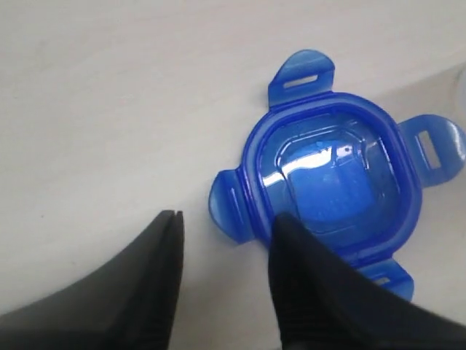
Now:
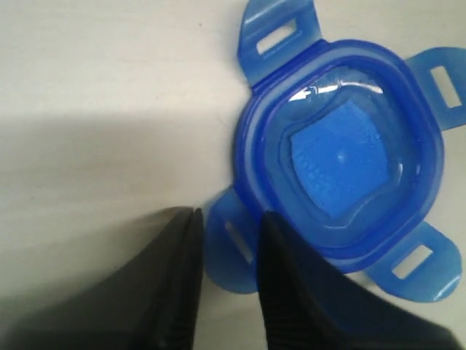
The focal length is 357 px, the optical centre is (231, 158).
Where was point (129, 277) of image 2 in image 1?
on the gripper
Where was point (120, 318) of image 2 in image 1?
on the gripper
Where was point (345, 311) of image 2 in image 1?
on the gripper
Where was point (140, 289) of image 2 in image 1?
on the gripper
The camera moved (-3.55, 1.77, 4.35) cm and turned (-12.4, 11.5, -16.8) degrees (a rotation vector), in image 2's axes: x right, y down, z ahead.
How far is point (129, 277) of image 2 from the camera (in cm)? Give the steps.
Same point in image 1: it moves with the camera, so can't triangulate
Depth by eye ~ 7.5 cm
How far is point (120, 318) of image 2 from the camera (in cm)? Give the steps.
Same point in image 1: it moves with the camera, so can't triangulate
Depth by eye ~ 5.8 cm
